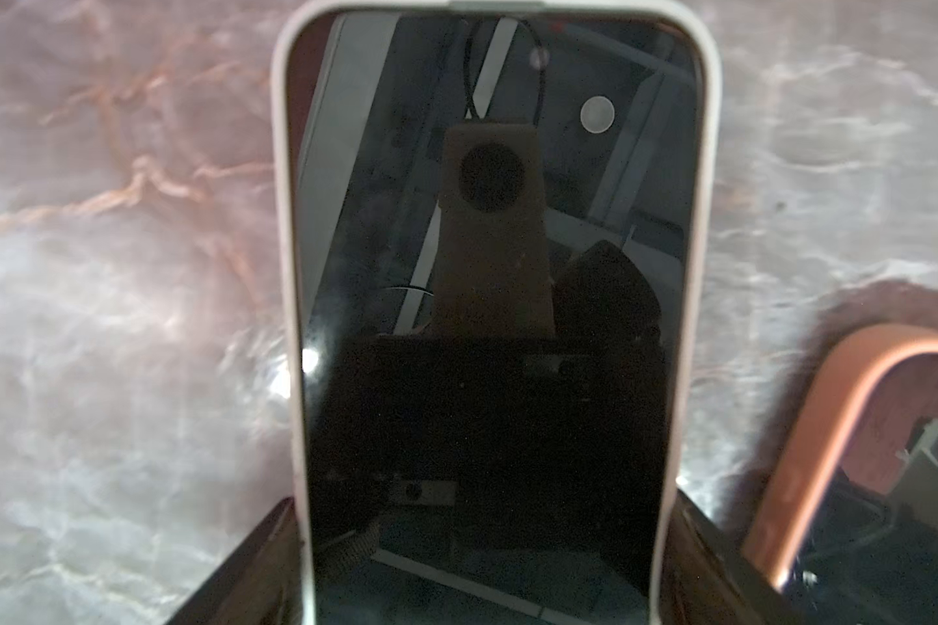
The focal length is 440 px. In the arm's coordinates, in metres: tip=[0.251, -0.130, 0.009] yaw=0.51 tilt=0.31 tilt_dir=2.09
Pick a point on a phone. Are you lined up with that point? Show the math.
Phone: pixel (929, 531)
Where the gripper would land: (480, 505)
Error right in the image ≈ 0.090 m
Error up in the image ≈ 0.001 m
Image right, in the arm's axes = (cos(yaw), sin(yaw)) = (cos(0.51), sin(0.51)) = (0.873, 0.488)
Image up, in the arm's axes = (-sin(yaw), cos(yaw)) = (-0.488, 0.873)
Move = error right × image right + error up × image up = 0.090 × (0.873, 0.488) + 0.001 × (-0.488, 0.873) = (0.078, 0.045) m
Goal = tip + move = (0.251, -0.130) + (0.078, 0.045) = (0.329, -0.085) m
Distance to move = √(0.078² + 0.045²) = 0.090 m
Lined up (within 0.02 m)? 0.090 ≥ 0.02, so no
